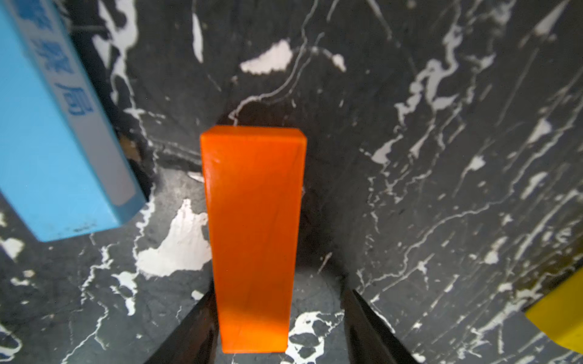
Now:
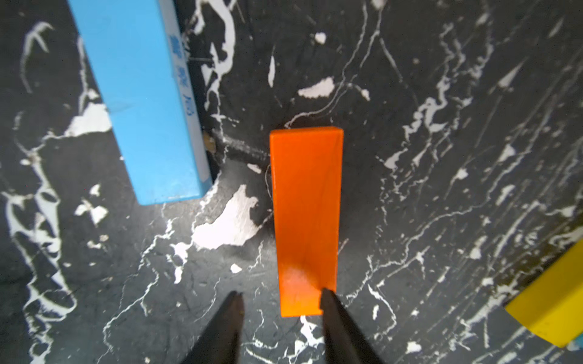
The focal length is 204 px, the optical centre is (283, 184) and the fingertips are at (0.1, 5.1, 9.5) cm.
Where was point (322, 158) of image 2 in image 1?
[274, 174]
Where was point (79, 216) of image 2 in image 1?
out of view
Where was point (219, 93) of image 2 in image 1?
[129, 77]
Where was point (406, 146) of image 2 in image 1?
[400, 132]
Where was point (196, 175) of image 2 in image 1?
[105, 198]
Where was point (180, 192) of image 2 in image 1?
[90, 222]
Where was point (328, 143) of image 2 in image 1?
[283, 153]
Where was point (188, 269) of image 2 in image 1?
[140, 300]
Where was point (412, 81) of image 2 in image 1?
[406, 36]
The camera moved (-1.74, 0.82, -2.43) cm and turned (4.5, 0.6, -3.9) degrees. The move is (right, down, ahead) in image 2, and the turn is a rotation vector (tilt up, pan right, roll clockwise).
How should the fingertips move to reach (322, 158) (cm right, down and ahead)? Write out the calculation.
In image 1: (274, 174)
Lens distortion: small
Without the rotation = (274, 174) rotated by (-4.5, -0.6, 3.9) degrees = (272, 189)
Parallax in x = 272 - 322 = -50 px
Pixels from centre = 272 - 283 = -11 px
Depth = (focal length · move right - pixels from centre · move ahead) / parallax = (204 · (-1.74) - (-11) · (-2.43)) / (-50) = (-354.96 - 26.73) / (-50) = -381.69 / (-50) = 7.6 cm
Right of the camera = (x - centre x) · depth / focal length = (322 - 283) · 7.6 / 204 = 1.5 cm
Down from the camera = (y - centre y) · depth / focal length = (158 - 184) · 7.6 / 204 = -1.0 cm
Offset = (right, down, depth) - fingertips = (1.5, -1.0, 7.6) - (0.1, 5.1, 9.5) = (1.4, -6.1, -1.9) cm
Between the fingers? no
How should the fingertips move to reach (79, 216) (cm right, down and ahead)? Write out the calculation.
In image 1: out of view, so can't triangulate
Depth ≈ 10.2 cm
Right of the camera = (x - centre x) · depth / focal length = (79 - 283) · 10.2 / 204 = -10.2 cm
Down from the camera = (y - centre y) · depth / focal length = (216 - 184) · 10.2 / 204 = 1.6 cm
Offset = (right, down, depth) - fingertips = (-10.2, 1.6, 10.2) - (0.1, 5.1, 9.5) = (-10.3, -3.5, 0.7) cm
Between the fingers? no
